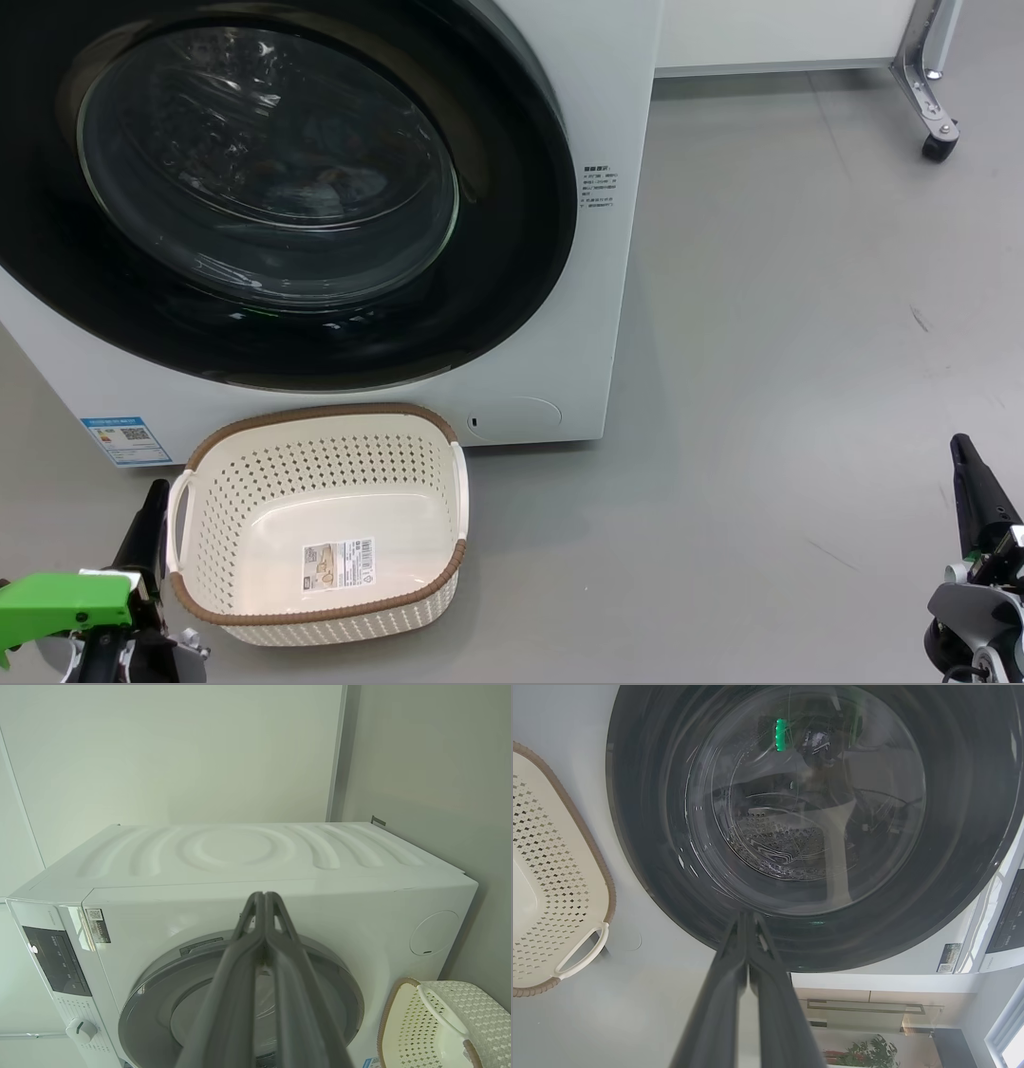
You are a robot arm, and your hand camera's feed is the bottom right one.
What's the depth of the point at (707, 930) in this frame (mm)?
about 409 millimetres

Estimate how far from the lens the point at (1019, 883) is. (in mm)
about 401 millimetres

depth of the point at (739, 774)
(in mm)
about 377 millimetres

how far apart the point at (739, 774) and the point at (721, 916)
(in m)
about 0.218 metres

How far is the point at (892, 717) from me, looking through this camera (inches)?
about 13.4 inches

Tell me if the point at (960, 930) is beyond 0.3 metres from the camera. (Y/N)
Y

